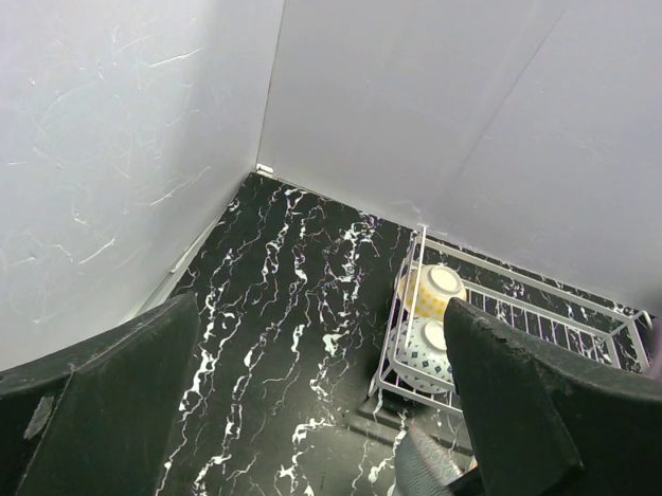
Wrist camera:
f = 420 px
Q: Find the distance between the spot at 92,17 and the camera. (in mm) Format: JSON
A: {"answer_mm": 337}
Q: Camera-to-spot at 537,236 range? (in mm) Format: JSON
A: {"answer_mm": 864}
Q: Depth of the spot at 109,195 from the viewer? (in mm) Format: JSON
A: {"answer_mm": 454}
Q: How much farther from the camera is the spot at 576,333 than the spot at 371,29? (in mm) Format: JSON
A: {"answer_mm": 106}
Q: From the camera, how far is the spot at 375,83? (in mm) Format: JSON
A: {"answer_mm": 749}
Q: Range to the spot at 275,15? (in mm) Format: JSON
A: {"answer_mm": 688}
